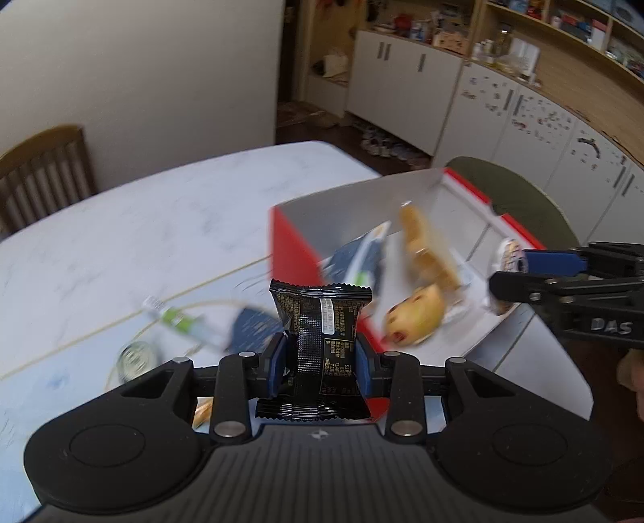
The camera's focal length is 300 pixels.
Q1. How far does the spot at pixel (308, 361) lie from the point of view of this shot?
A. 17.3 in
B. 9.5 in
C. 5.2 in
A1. C

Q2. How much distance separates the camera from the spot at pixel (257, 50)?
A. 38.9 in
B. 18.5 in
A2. A

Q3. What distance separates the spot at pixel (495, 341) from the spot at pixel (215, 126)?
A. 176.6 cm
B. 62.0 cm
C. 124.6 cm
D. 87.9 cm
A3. C

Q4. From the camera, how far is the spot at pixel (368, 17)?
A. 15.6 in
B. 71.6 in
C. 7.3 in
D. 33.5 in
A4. B

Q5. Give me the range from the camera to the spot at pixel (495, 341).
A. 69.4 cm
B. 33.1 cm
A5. B

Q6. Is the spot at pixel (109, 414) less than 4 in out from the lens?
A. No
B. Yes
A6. B

